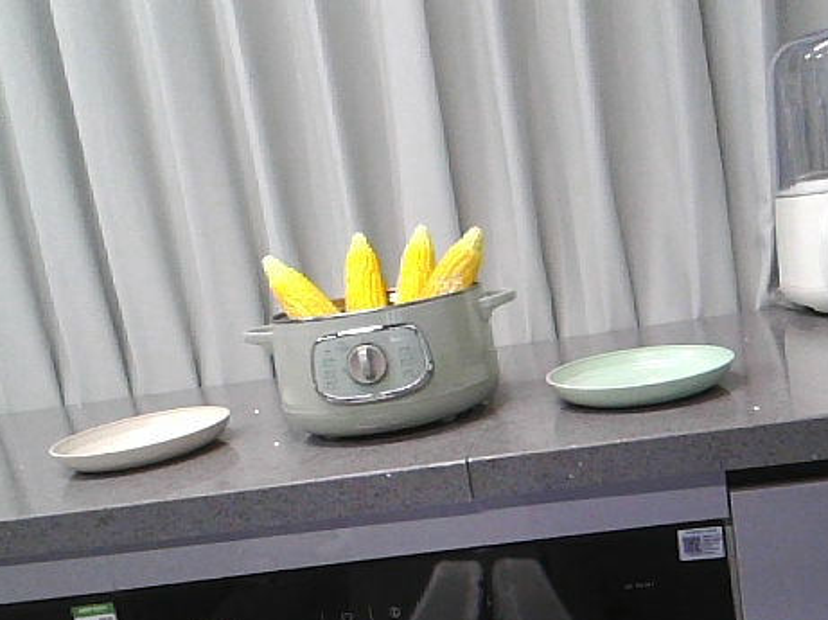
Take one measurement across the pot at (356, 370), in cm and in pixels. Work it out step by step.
Physical span ≈ 23.3 cm
Endpoints: (279, 383), (494, 347)
Apparent span = √((494 − 279)² + (383 − 347)²) = 218 px
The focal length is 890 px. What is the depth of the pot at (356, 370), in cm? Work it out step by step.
Distance from the camera = focal length × physical span / apparent span = 890 × 23.3 / 218 = 95.1 cm
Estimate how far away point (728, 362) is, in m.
0.896
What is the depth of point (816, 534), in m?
0.811
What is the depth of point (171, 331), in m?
1.481
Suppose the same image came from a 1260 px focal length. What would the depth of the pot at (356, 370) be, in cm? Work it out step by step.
Distance from the camera = focal length × physical span / apparent span = 1260 × 23.3 / 218 = 134.7 cm
